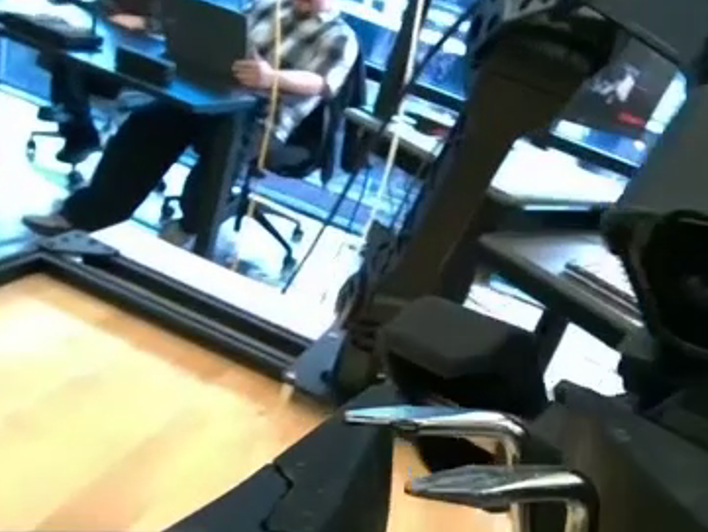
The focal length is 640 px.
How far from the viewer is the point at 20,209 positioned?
280.5 cm

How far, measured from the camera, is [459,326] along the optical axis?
164 mm

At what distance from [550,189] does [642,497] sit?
1221 mm

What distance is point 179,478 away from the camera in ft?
1.64

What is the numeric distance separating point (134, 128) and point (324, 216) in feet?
3.69

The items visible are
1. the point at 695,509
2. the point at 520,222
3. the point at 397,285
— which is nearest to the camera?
the point at 695,509

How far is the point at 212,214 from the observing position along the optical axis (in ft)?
7.92

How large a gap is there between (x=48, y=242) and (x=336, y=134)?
2.25m

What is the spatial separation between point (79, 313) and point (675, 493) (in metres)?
0.68

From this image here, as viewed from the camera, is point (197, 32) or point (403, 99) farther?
point (197, 32)

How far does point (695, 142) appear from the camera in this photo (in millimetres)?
99

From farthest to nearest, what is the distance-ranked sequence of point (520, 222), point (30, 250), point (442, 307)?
point (520, 222) → point (30, 250) → point (442, 307)

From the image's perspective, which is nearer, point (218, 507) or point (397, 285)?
point (218, 507)

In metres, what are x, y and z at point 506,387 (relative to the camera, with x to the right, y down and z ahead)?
(0.040, 0.032, 0.163)

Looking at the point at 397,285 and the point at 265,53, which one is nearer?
the point at 397,285

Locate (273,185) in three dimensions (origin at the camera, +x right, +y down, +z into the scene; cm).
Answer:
(-37.4, -37.9, 310.6)

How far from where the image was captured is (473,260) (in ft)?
3.63

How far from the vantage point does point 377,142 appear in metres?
1.32

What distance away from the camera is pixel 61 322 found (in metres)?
0.65

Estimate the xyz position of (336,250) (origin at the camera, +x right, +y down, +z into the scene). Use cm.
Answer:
(-8.2, -7.7, 328.4)

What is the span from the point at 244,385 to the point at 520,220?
30.85 inches

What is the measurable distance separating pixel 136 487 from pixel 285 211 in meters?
2.79

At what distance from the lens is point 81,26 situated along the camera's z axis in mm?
2154
